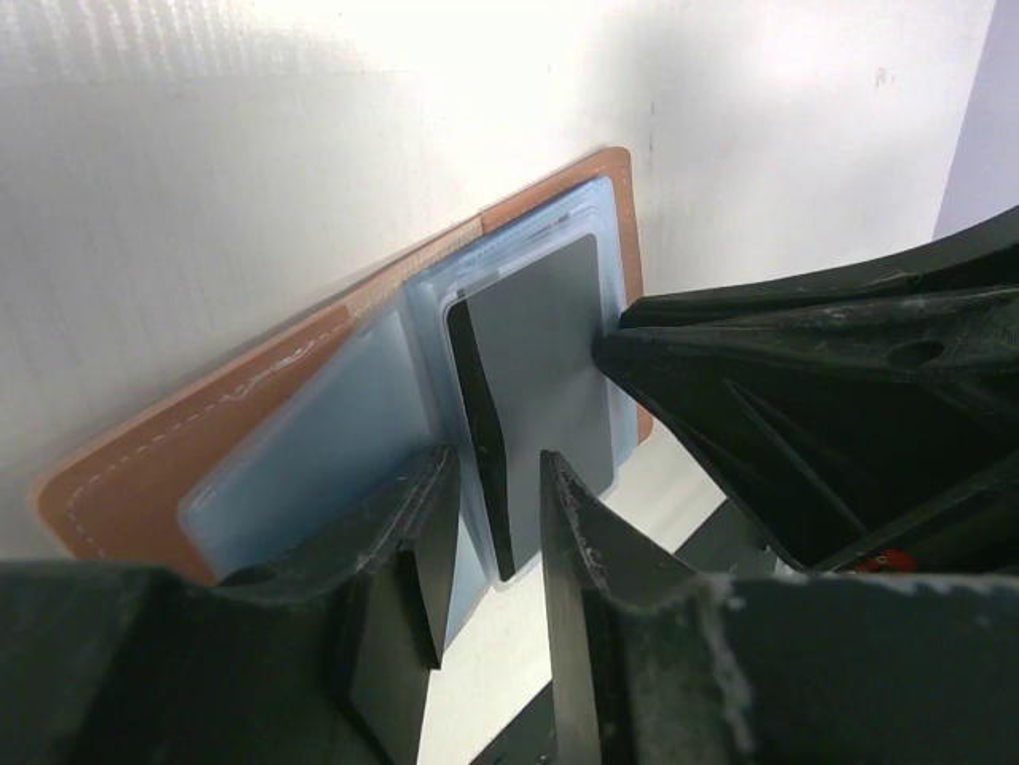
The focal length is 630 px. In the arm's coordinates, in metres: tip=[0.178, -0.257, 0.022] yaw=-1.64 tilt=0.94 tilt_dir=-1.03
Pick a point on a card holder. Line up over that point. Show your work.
Card holder: pixel (128, 486)
Spot straight below the gripper: (462, 437)
Gap right in the picture ≈ -0.071 m
Gap up in the picture ≈ 0.017 m (as if seen from straight overhead; perspective puts the point's pixel below the landing spot)
Picture right, in the arm's axes = (cos(yaw), sin(yaw)) = (cos(-1.64), sin(-1.64)) = (-0.069, -0.998)
Picture up, in the arm's axes = (-sin(yaw), cos(yaw)) = (0.998, -0.069)
Move = gap right × picture right + gap up × picture up = -0.071 × (-0.069, -0.998) + 0.017 × (0.998, -0.069) = (0.022, 0.070) m
New position = tip + move = (0.178, -0.257) + (0.022, 0.070) = (0.200, -0.187) m
Length of the move = √(0.022² + 0.070²) = 0.073 m
Lined up before moving (within 0.02 m)? 0.073 ≥ 0.02, so no
